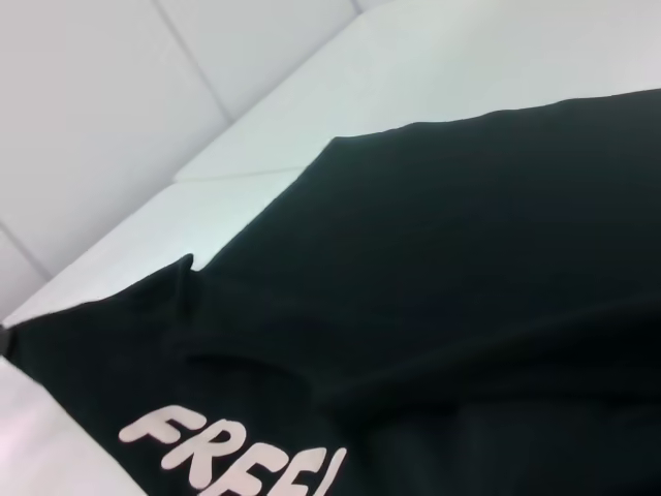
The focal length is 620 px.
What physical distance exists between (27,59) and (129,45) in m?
0.15

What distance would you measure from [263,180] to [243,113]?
1.275 feet

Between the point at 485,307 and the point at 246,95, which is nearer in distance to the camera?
the point at 485,307

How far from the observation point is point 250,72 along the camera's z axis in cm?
112.0

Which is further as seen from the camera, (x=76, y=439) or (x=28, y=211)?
(x=28, y=211)

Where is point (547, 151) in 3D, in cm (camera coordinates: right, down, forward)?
(16.1, -7.5, 48.0)

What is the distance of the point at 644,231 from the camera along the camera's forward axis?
0.37m

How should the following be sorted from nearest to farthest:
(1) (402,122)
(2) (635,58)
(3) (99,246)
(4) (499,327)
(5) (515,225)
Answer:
(4) (499,327)
(5) (515,225)
(2) (635,58)
(1) (402,122)
(3) (99,246)

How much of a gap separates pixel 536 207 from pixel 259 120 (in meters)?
0.66

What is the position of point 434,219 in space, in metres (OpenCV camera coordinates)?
(0.075, -0.023, 0.478)

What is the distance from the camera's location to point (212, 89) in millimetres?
1075

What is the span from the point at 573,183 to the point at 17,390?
541 mm

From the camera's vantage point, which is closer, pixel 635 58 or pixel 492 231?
pixel 492 231

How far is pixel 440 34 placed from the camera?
0.91 m

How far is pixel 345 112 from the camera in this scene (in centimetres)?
83.3

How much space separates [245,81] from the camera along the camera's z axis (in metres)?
1.12

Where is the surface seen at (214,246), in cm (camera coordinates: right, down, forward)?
(-13.1, -0.4, 67.2)

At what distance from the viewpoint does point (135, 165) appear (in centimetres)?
100.2

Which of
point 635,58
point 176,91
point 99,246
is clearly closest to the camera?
point 635,58

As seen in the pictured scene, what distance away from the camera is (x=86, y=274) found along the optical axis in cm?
81.1

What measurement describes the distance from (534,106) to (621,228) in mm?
226

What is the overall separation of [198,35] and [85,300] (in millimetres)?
523

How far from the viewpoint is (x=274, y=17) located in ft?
3.74
